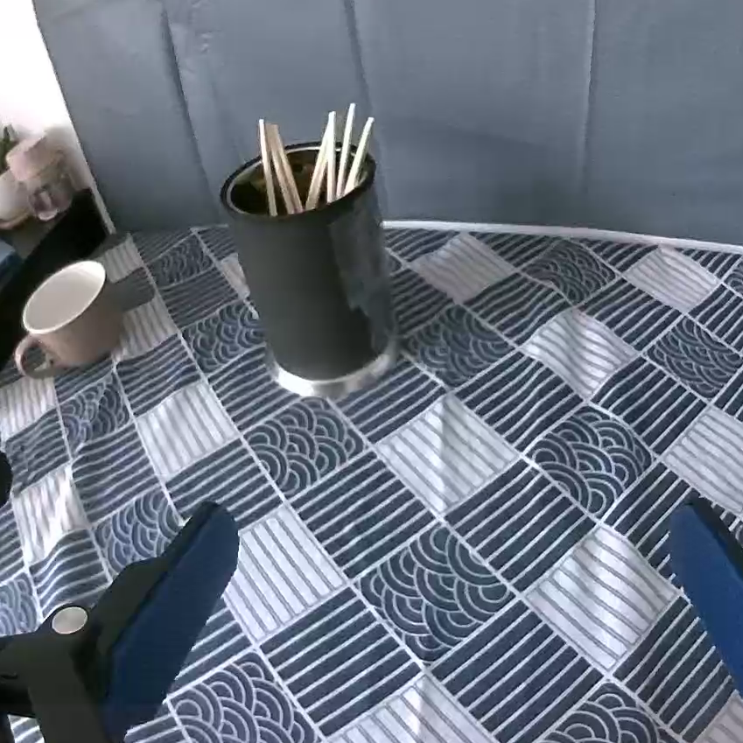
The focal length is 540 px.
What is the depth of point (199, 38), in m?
0.42
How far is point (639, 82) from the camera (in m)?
0.41
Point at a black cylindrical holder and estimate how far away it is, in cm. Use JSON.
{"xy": [314, 269], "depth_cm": 33.9}
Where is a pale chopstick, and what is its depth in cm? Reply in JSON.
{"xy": [270, 185], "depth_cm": 37.0}
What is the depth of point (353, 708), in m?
0.26
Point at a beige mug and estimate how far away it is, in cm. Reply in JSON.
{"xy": [90, 328], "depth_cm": 41.8}
